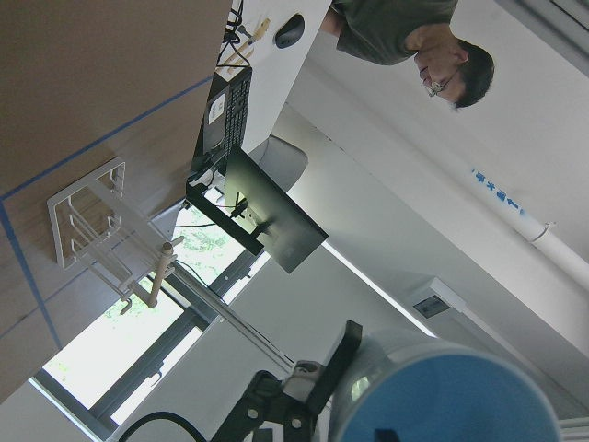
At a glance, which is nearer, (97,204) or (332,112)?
(97,204)

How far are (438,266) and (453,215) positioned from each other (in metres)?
0.315

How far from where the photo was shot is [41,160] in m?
0.536

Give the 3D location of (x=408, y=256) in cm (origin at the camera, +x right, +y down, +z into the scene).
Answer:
(68.9, 20.0, 260.6)

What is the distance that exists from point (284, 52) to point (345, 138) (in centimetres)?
118.1

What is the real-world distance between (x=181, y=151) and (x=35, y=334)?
51.8 cm

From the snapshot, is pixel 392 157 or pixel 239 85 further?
pixel 392 157

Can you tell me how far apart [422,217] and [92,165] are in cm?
197.3

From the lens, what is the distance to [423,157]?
2.505m

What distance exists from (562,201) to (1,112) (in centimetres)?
286.3

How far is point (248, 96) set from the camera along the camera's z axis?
1.231m

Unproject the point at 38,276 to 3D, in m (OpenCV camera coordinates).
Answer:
(-0.451, 0.093, 0.750)

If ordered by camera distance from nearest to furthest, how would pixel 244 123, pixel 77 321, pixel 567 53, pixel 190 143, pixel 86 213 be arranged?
pixel 567 53 → pixel 86 213 → pixel 190 143 → pixel 77 321 → pixel 244 123

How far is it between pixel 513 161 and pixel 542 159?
16.1 centimetres

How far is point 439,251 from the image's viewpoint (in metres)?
2.429

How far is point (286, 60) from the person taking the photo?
4.357 ft

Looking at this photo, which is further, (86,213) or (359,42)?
(359,42)

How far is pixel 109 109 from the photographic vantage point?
0.575 m

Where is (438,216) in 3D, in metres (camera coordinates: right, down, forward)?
(0.797, -0.037, 2.377)

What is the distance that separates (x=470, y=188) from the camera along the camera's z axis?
2.430 meters

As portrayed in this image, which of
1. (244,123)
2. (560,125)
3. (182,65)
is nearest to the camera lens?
(182,65)

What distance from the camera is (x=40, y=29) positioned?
399mm

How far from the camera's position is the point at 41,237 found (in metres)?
0.664
